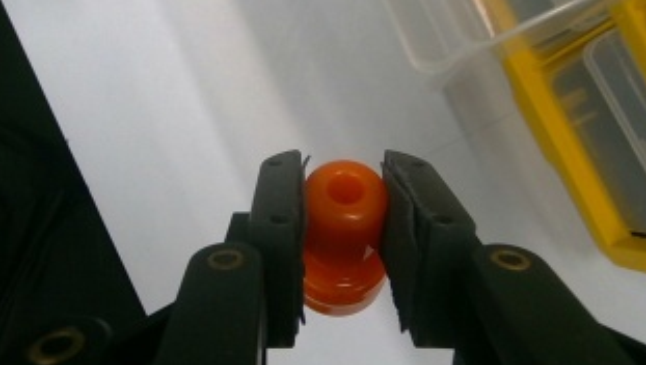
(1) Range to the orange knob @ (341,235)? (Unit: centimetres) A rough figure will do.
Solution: 10
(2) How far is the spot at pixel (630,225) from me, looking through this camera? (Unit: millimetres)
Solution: 277
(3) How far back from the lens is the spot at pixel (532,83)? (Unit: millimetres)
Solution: 290
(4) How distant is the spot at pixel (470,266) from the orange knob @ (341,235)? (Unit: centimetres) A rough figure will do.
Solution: 3
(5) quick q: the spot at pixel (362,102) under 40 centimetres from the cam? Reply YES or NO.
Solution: YES.
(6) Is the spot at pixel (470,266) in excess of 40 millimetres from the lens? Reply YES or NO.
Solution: YES.
